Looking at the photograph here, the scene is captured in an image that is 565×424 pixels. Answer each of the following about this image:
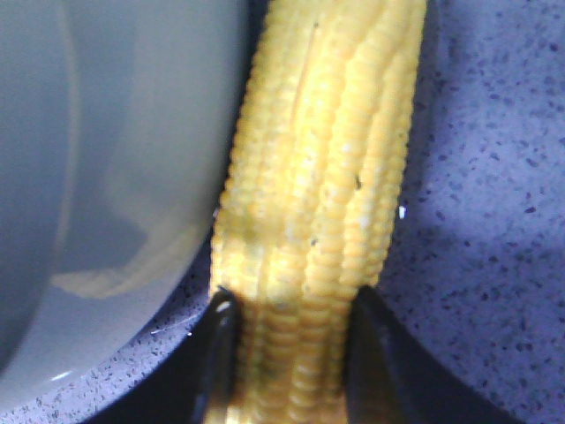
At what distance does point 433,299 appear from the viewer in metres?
0.13

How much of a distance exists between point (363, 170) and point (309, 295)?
0.098 feet

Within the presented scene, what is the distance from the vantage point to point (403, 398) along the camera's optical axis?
0.217 feet

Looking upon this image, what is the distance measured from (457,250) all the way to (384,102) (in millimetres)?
58

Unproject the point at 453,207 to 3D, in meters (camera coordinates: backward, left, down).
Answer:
(-0.129, -0.050, 0.001)

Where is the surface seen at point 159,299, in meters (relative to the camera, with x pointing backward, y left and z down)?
(-0.129, 0.038, 0.029)

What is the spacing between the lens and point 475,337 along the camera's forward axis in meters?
0.13

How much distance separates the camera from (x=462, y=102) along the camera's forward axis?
0.417ft

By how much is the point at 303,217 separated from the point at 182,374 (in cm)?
3.9

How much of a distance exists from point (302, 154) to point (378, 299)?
0.04m

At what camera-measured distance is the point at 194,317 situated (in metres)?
0.16

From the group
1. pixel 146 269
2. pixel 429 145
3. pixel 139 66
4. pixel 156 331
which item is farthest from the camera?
pixel 156 331

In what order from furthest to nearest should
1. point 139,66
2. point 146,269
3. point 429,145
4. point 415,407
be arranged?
point 429,145 → point 146,269 → point 139,66 → point 415,407

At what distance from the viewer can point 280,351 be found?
3.79 inches

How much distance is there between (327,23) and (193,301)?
0.11 meters

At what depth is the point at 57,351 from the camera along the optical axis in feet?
0.32

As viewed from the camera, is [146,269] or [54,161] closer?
[54,161]

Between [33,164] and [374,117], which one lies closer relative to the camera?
[33,164]

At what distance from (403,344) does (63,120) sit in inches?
2.88

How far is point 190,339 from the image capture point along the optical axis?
0.09m

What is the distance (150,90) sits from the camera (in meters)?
0.09

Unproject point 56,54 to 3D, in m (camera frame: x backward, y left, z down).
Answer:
(-0.069, 0.036, -0.023)
